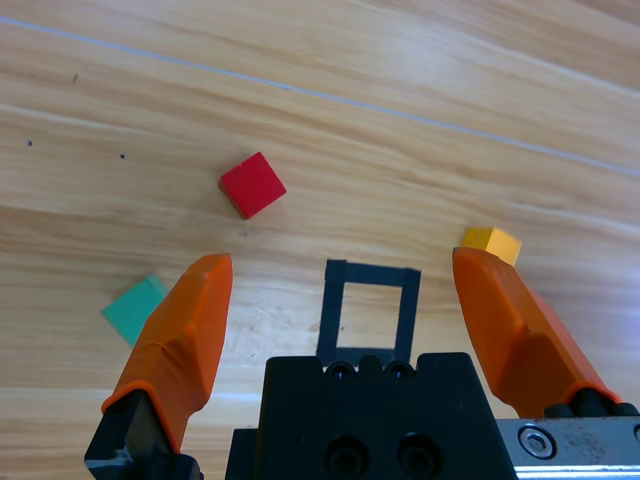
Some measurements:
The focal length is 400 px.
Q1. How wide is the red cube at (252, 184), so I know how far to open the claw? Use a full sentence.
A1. The physical width of the red cube at (252, 184) comes out to 1.7 in.

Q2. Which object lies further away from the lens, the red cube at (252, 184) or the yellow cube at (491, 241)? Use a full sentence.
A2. For the red cube at (252, 184) versus the yellow cube at (491, 241), the deeper object is the yellow cube.

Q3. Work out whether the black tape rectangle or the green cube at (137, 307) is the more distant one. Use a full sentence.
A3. Of the black tape rectangle and the green cube at (137, 307), the one with the larger depth is the black tape rectangle.

